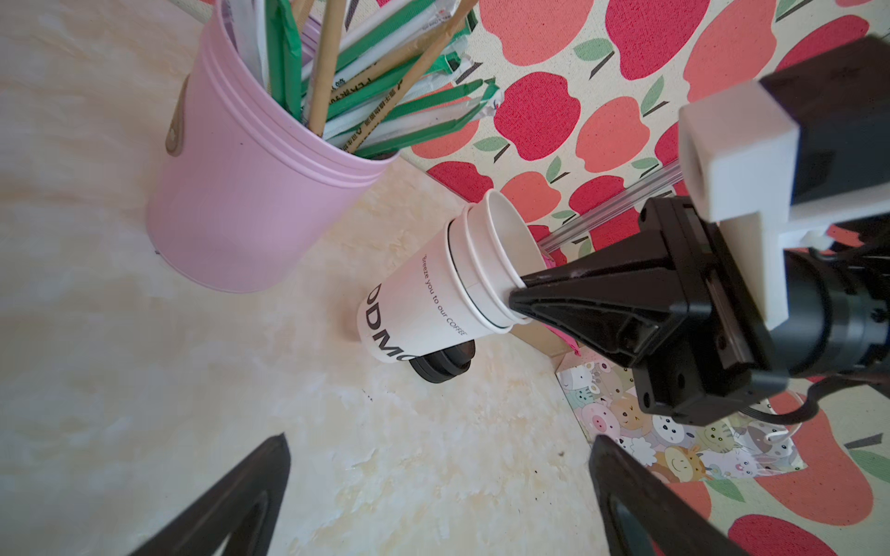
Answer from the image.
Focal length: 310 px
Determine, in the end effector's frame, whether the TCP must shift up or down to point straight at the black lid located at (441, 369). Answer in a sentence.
It's down in the gripper's frame.

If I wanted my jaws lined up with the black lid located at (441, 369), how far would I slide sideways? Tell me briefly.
Something like 0.7 centimeters right.

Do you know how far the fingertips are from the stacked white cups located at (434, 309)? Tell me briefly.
About 12.1 centimeters.

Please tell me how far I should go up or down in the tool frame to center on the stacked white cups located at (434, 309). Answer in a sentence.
Move 2.9 centimeters down.

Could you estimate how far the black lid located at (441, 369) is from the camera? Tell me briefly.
Estimated at 34.1 centimeters.

